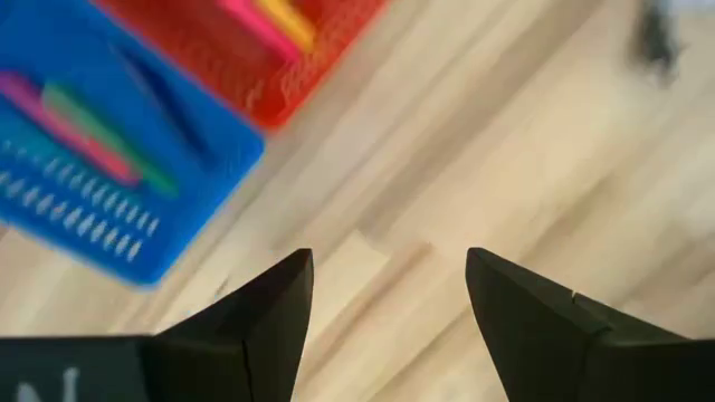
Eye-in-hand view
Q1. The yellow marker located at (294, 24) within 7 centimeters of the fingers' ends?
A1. nope

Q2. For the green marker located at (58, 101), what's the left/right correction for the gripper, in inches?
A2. 7.0 inches to the left, approximately.

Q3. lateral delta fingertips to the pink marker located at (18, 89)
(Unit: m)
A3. Roughly 0.195 meters to the left for the pink marker located at (18, 89).

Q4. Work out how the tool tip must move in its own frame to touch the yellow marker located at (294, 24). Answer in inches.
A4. Measured from the fingertips in gripper coordinates, the yellow marker located at (294, 24) lies 1.8 inches to the left, 3.2 inches up and 4.6 inches forward.

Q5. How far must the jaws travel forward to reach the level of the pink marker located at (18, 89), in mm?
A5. About 106 millimeters, forward only.

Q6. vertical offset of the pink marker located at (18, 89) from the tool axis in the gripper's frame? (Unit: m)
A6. The TCP, moving up or down in gripper coordinates to center on the pink marker located at (18, 89), needs to go 0.047 meters up.

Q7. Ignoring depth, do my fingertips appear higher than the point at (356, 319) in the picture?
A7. Yep.

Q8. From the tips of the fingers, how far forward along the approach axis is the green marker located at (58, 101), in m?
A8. Approx. 0.108 meters.

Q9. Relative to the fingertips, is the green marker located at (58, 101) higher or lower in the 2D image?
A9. The green marker located at (58, 101) is higher in the 2D image.

